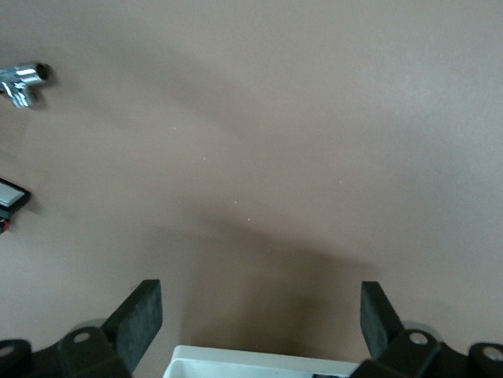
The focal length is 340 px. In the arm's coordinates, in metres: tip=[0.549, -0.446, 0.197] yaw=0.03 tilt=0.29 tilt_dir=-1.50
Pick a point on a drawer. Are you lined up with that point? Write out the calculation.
Drawer: pixel (262, 362)
Spot straight below the gripper: (269, 160)
Gap right in the image ≈ -0.018 m
Gap up in the image ≈ -0.285 m
Image right, in the arm's axes = (cos(yaw), sin(yaw)) = (cos(0.03), sin(0.03)) = (1.000, 0.030)
Image up, in the arm's axes = (-sin(yaw), cos(yaw)) = (-0.030, 1.000)
Move = gap right × image right + gap up × image up = -0.018 × (1.000, 0.030) + (-0.285) × (-0.030, 1.000) = (-0.009, -0.286) m
Goal = tip + move = (0.549, -0.446) + (-0.009, -0.286) = (0.540, -0.732) m
Length of the move = √((-0.009)² + (-0.286)²) = 0.286 m
Lined up (within 0.02 m)? 0.286 ≥ 0.02, so no
